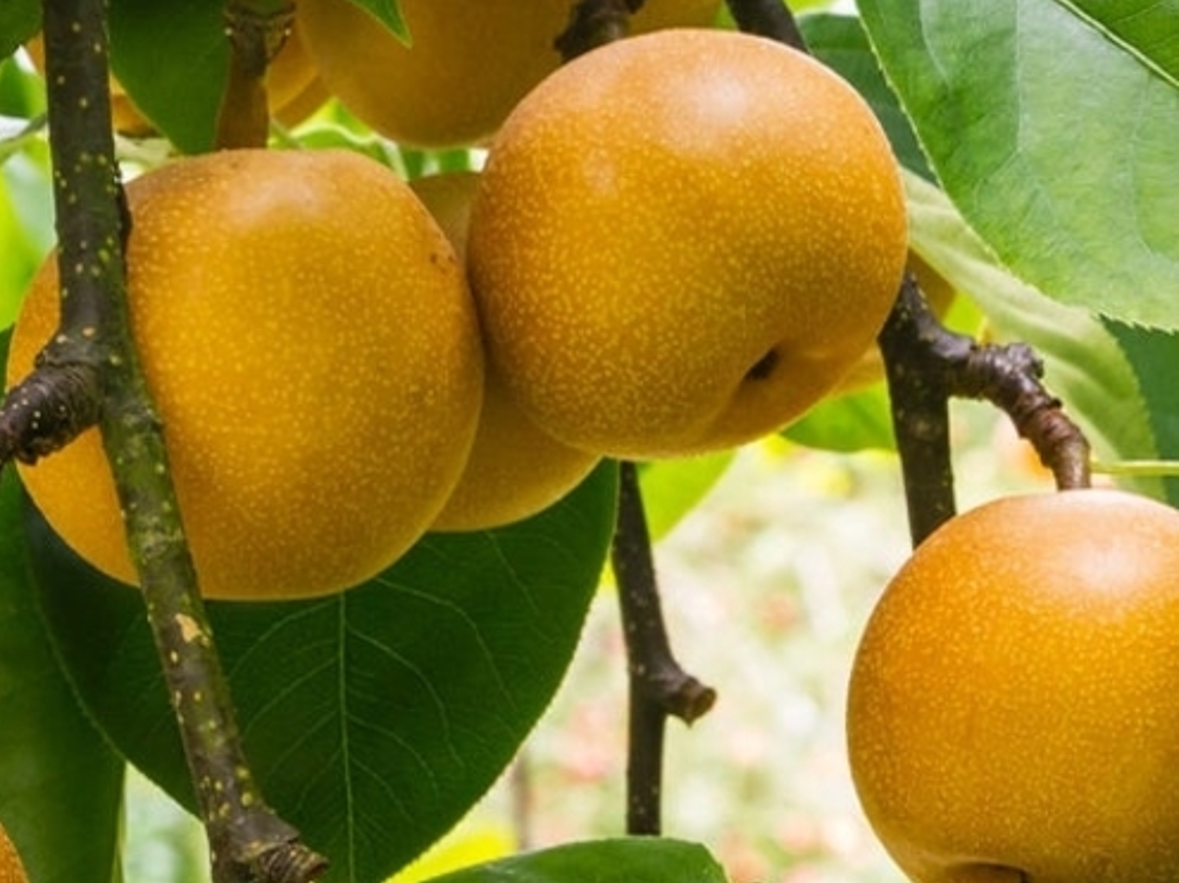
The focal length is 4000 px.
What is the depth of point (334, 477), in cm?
69.0
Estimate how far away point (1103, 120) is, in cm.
75.8
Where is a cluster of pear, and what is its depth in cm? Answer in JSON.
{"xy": [510, 265], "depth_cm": 73.3}
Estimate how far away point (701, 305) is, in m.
0.718
